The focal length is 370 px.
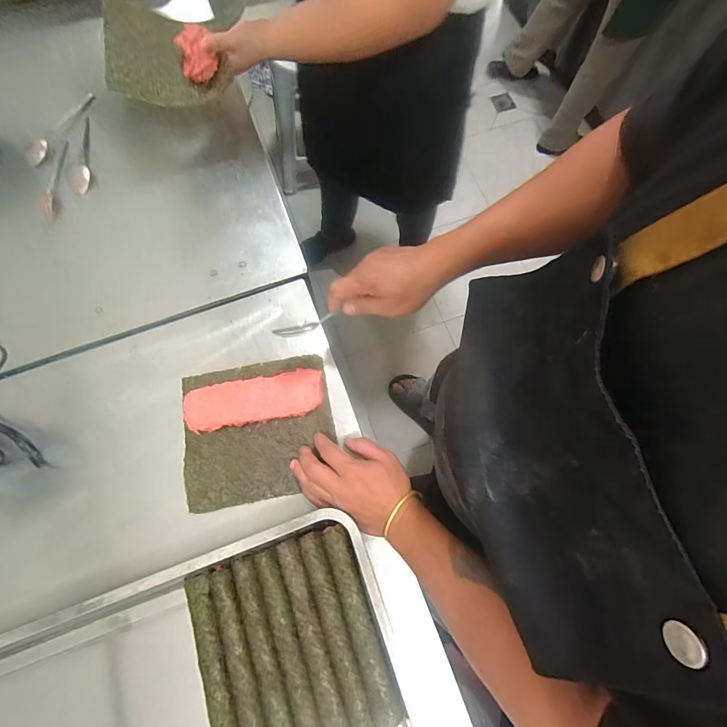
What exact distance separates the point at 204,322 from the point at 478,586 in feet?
1.611

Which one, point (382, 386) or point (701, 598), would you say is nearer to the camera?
point (701, 598)

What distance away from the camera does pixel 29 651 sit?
1.452ft

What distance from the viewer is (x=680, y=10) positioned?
1.222m

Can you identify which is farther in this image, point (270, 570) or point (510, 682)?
point (270, 570)

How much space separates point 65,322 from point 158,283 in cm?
14.5

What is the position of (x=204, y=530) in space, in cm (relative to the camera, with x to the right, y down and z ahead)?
(-20.1, 21.1, 47.2)

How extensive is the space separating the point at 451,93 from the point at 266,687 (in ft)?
3.336

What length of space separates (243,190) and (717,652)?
2.287 feet

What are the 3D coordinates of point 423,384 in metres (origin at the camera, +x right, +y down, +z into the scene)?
(0.207, 0.074, 1.289)

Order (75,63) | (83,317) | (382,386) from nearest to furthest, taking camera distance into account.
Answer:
(83,317) → (75,63) → (382,386)

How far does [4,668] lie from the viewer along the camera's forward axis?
43.8cm

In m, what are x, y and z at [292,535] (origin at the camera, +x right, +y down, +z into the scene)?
(-0.085, 0.208, 0.451)

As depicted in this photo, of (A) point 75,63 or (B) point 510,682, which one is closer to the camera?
(B) point 510,682

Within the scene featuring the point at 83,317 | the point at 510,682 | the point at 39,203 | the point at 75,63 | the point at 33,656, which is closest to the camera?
the point at 510,682

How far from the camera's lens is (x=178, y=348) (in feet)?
1.837

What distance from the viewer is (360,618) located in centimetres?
42.4

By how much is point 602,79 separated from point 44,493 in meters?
1.943

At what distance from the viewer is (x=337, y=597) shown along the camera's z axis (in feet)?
1.424

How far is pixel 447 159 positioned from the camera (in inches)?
35.10

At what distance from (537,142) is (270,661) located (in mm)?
1959

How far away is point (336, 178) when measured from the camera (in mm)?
980

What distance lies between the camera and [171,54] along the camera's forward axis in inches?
22.60
